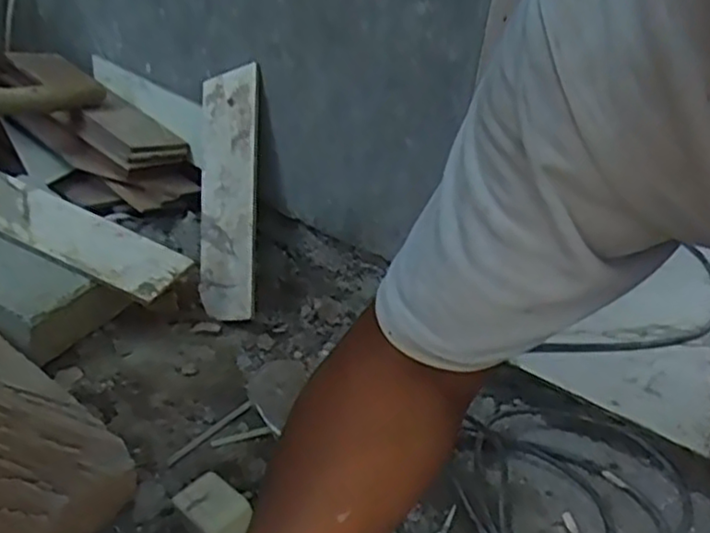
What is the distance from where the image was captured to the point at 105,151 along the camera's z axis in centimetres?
90.9

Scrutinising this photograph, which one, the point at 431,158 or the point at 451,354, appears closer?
the point at 451,354

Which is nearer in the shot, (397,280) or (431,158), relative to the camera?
(397,280)

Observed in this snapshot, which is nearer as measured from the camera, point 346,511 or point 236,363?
point 346,511

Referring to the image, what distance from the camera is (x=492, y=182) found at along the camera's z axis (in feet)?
1.043

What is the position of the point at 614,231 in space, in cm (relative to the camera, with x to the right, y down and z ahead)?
(10.9, -1.5, 30.2)

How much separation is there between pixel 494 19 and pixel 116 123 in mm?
532

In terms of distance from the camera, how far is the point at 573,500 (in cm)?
66.0

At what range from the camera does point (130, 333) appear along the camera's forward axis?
81.2cm

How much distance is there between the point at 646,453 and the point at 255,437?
1.239ft

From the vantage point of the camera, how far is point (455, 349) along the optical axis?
1.206 feet

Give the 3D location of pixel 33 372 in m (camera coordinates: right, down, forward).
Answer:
(-0.295, 0.097, 0.655)

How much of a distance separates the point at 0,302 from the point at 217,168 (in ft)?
0.986

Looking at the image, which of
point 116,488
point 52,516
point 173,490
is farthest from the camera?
point 173,490

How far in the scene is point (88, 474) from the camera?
1.830 ft

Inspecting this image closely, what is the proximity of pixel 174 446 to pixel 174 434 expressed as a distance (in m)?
0.015

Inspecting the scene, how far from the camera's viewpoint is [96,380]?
2.414ft

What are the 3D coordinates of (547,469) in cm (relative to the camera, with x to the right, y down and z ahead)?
(18.7, 19.7, 69.5)

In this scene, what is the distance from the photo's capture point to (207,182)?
892 millimetres

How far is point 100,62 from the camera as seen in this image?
1.047m

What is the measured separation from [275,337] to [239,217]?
0.495ft

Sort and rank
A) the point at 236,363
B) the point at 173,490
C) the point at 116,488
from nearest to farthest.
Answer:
the point at 116,488 < the point at 173,490 < the point at 236,363

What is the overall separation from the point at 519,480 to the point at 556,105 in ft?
1.640
